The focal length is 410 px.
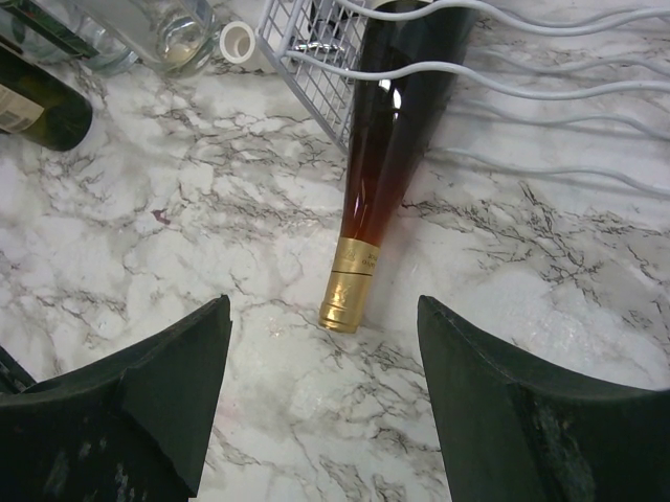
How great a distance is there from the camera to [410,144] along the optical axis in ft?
0.90

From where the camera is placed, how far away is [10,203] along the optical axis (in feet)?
1.58

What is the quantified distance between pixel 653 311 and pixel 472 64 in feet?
0.72

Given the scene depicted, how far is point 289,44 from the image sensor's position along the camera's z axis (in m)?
0.23

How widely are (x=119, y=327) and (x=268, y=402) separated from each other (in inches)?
6.80

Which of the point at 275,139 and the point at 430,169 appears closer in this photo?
the point at 430,169

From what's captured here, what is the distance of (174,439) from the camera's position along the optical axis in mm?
98

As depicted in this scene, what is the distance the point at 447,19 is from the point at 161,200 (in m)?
0.30

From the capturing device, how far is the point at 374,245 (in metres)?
0.28

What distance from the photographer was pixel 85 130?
0.46 metres

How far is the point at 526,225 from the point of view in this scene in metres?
0.29

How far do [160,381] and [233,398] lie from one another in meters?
0.26

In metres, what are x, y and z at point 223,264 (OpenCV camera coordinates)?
(-0.102, 0.009, 0.365)

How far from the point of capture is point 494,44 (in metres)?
0.32

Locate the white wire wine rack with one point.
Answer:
[315, 63]

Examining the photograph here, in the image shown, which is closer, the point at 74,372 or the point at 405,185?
the point at 74,372

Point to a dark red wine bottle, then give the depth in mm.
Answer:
(393, 137), 271 mm

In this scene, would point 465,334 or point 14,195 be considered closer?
point 465,334

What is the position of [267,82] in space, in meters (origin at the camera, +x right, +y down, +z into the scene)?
(-0.068, -0.165, 0.391)
